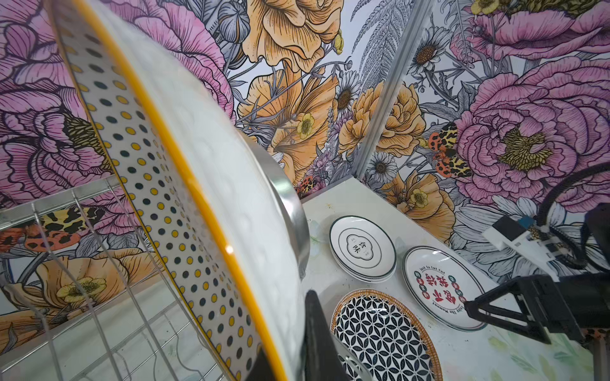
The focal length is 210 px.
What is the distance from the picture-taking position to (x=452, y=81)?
58.7 cm

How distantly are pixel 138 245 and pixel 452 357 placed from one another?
2.174 ft

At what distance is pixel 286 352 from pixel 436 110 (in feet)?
2.464

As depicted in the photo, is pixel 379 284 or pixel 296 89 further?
pixel 379 284

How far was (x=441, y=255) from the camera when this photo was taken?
0.600 metres

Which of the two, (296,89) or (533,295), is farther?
(296,89)

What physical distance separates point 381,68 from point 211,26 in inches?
20.10

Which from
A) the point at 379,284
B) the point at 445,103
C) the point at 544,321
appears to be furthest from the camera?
the point at 445,103

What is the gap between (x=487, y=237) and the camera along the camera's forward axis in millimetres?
342

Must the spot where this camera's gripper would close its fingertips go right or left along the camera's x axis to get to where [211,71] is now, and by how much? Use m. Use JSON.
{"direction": "left", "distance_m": 0.135}

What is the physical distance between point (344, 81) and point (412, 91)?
26.3cm

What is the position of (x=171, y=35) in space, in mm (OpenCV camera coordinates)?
(-166, -183, 283)

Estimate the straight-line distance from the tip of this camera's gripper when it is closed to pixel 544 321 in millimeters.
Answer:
354

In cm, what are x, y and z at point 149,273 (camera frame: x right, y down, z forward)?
(-32.1, 18.2, 46.7)

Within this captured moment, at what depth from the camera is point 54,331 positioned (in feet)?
1.241

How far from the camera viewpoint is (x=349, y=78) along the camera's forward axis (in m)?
0.564

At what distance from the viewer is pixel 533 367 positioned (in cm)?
45.0

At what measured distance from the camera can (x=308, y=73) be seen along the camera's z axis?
1.532 ft

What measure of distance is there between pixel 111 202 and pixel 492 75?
843 mm

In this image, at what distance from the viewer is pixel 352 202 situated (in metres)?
0.745

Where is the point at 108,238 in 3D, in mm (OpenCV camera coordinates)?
(-324, 88, 368)

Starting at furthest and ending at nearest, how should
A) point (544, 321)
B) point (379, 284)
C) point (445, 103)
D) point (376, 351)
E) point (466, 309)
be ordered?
point (445, 103) > point (379, 284) > point (376, 351) > point (466, 309) > point (544, 321)

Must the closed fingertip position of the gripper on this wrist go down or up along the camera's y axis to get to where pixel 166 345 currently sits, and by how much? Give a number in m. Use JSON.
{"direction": "down", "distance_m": 0.216}

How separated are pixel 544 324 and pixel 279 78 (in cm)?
51.3

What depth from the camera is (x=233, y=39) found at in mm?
336

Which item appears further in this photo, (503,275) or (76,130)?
(503,275)

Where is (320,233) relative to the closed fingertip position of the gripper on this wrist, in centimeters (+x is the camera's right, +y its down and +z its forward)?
(6.5, 8.3, 52.3)
